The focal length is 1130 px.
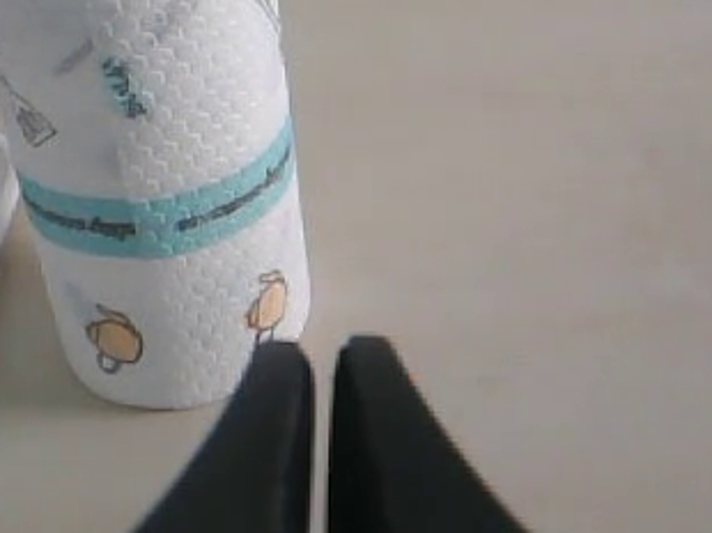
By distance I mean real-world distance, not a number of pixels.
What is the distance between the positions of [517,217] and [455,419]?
9.5 cm

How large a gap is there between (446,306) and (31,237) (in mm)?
158

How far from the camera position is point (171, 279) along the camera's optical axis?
1.051 feet

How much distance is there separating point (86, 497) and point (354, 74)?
228 millimetres

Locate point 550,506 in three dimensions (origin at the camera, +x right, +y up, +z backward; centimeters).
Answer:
(5.3, -6.4, -32.2)

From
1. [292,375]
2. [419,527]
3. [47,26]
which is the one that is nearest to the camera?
[419,527]

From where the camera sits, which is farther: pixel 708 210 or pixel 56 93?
pixel 708 210

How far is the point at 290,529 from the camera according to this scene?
3.34 inches

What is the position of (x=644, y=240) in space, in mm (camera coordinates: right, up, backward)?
(100, 10, -399)

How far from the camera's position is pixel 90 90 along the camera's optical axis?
278 mm

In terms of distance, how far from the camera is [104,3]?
0.263m

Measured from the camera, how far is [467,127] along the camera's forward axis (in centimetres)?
45.5

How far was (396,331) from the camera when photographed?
0.374 meters

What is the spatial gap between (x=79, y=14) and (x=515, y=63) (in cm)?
26.2

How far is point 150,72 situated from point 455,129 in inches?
7.87

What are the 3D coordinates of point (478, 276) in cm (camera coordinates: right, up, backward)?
(4.2, -0.3, -39.0)

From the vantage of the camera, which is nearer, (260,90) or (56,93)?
(56,93)

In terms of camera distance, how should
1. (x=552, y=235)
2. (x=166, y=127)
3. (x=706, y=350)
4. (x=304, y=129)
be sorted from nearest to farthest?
(x=166, y=127), (x=706, y=350), (x=552, y=235), (x=304, y=129)

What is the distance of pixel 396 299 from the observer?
0.384m

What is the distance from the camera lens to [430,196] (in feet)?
1.390

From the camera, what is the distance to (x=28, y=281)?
40.4cm

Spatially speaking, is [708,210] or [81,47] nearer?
[81,47]
